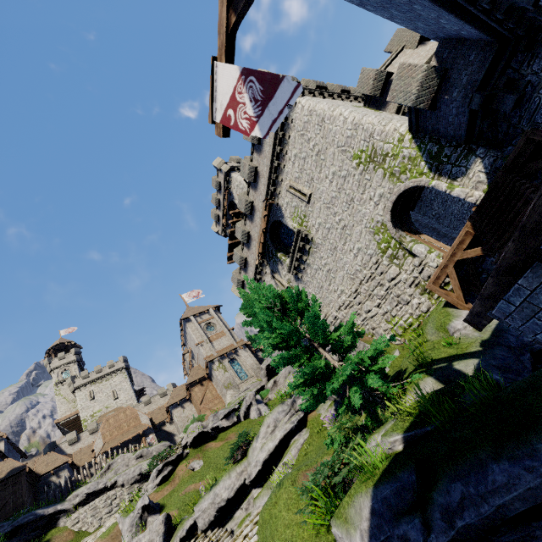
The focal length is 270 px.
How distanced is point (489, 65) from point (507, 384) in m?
10.3

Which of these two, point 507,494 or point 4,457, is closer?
point 507,494

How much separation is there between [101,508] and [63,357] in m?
54.5

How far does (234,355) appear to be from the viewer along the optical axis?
1555 inches

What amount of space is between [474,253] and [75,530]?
33.1m

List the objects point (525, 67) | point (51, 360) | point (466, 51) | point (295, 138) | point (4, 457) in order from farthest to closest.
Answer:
point (51, 360) → point (4, 457) → point (295, 138) → point (466, 51) → point (525, 67)

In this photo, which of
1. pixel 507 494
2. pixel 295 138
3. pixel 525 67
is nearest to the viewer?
pixel 507 494

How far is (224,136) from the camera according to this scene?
22.0ft

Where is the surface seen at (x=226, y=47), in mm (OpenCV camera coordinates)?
(-930, -4667, 5668)

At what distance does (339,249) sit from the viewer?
18.2 metres

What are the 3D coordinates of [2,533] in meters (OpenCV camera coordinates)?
(-19.66, 19.22, 19.81)

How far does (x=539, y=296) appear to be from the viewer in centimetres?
333

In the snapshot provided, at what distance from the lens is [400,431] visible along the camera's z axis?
5.91 meters

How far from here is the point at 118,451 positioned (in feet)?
109

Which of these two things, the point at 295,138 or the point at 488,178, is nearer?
the point at 488,178

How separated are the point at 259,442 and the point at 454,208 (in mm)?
28522

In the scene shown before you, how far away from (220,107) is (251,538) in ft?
41.3

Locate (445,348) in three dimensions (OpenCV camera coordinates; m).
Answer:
(6.19, 2.74, 9.59)

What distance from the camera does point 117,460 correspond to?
85.4ft

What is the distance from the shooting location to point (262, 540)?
8.04 m

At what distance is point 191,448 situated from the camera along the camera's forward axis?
22.8 metres

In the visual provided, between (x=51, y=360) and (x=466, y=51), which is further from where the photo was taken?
(x=51, y=360)

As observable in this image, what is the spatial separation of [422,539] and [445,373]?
5.21m
